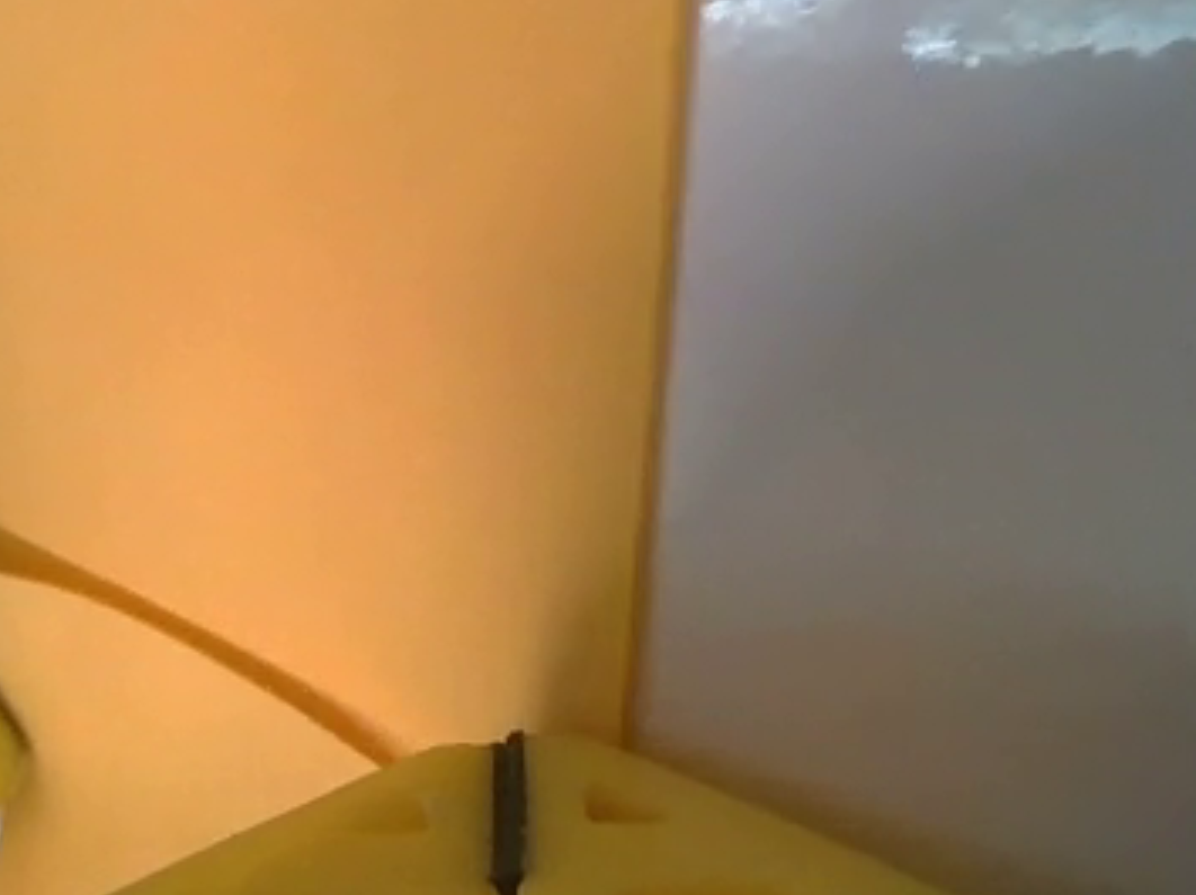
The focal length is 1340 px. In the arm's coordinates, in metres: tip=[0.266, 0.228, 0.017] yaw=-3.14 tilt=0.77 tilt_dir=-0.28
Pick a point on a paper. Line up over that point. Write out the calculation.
Paper: pixel (248, 75)
Where the gripper would land: (569, 778)
Gap right in the image ≈ -0.029 m
Gap up in the image ≈ 0.049 m
Image right, in the arm's axes = (cos(yaw), sin(yaw)) = (cos(-3.14), sin(-3.14)) = (-1.000, -0.002)
Image up, in the arm's axes = (-sin(yaw), cos(yaw)) = (0.002, -1.000)
Move = gap right * image right + gap up * image up = -0.029 * (-1.000, -0.002) + 0.049 * (0.002, -1.000) = (0.029, -0.049) m
Target = tip + move = (0.266, 0.228) + (0.029, -0.049) = (0.295, 0.179) m
Distance to move = sqrt(0.029^2 + (-0.049)^2) = 0.057 m
Lined up before moving (within 0.02 m)? 0.057 >= 0.02, so no
